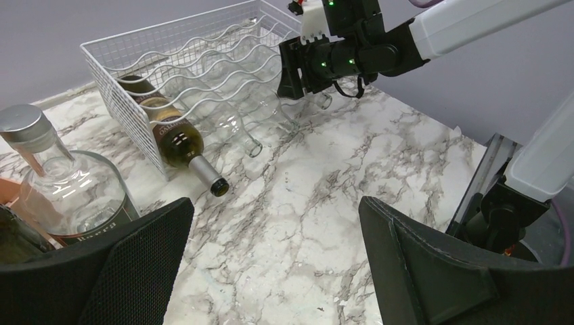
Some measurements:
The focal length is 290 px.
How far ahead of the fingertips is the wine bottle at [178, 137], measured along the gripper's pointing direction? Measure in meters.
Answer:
The wine bottle at [178, 137]: 0.249 m.
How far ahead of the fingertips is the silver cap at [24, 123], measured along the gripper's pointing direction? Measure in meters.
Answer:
The silver cap at [24, 123]: 0.095 m.
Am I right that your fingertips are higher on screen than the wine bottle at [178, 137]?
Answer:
No.
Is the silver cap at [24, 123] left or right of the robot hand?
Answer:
Left, that's it.
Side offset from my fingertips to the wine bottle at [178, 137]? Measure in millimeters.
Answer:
I'd say 165 mm left.
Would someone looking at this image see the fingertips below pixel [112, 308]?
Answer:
No.
